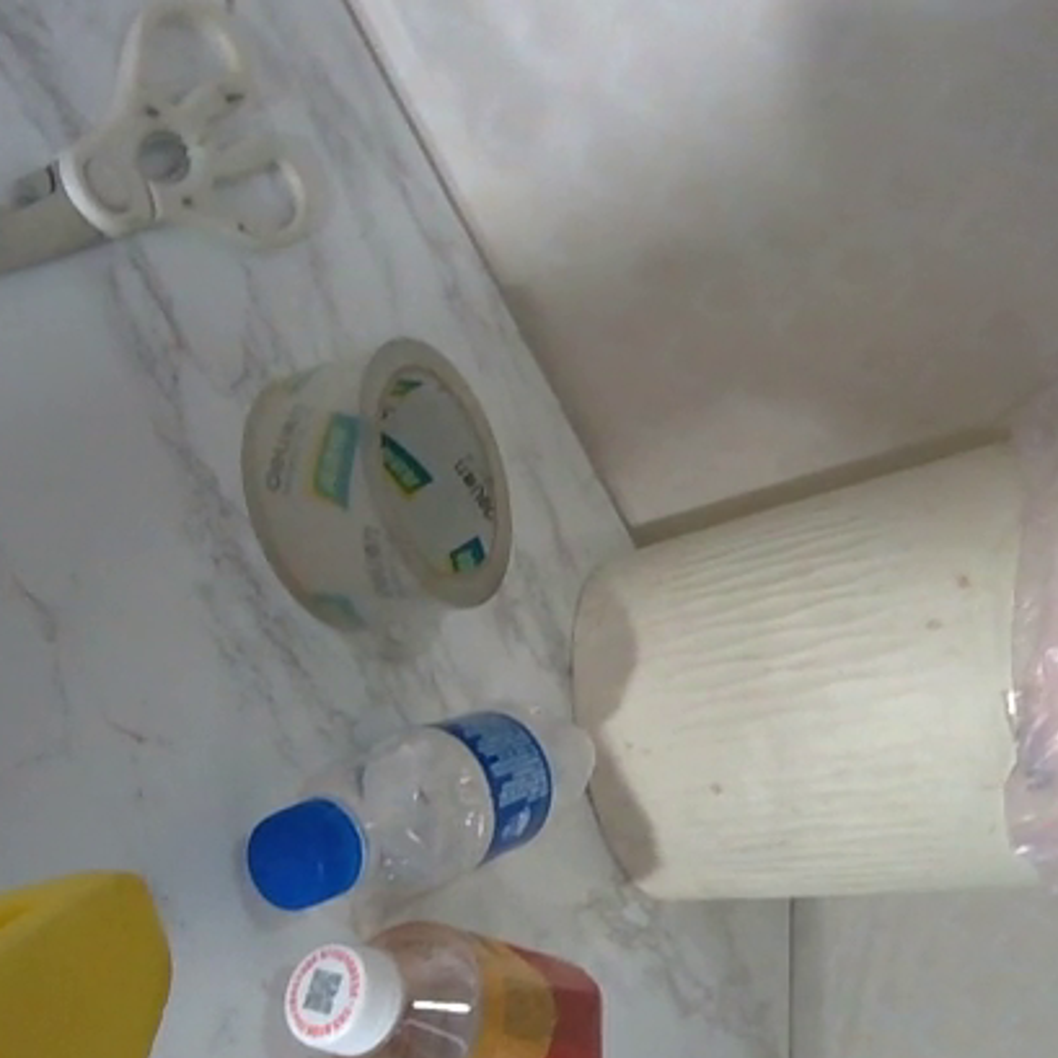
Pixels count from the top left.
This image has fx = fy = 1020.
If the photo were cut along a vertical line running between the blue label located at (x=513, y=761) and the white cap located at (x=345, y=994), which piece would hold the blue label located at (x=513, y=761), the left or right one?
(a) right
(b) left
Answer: (a) right
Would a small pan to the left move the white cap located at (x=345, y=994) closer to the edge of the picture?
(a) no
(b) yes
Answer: (a) no
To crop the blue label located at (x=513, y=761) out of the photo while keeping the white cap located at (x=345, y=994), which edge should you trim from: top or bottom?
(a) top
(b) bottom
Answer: (a) top
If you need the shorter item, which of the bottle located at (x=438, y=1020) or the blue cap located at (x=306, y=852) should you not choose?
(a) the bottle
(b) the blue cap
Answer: (a) the bottle
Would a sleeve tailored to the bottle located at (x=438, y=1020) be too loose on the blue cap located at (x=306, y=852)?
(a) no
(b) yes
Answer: (b) yes
